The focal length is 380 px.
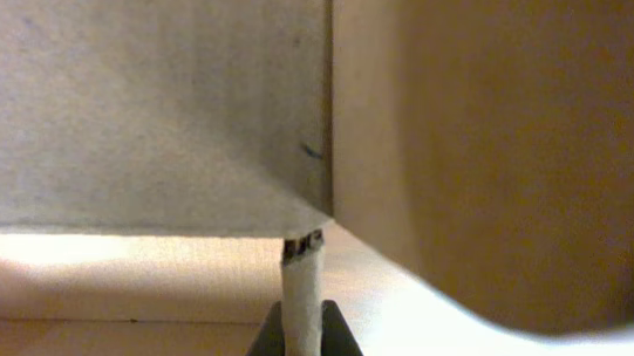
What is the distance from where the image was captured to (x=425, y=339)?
414mm

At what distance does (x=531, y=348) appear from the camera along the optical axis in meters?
0.440

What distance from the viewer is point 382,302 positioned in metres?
0.395

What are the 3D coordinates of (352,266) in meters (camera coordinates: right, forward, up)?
(0.035, 0.383, -0.089)

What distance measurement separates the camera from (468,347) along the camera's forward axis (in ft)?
1.402

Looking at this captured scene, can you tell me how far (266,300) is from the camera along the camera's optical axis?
178 mm

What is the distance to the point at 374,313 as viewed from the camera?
395mm

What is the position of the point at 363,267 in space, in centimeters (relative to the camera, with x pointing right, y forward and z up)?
(4.7, 38.6, -9.1)

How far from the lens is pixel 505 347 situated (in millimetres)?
435

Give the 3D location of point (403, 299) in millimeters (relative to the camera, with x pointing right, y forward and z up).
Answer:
(91, 399, -127)

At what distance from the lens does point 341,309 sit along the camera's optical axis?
0.388 metres

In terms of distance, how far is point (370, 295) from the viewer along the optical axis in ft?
1.283
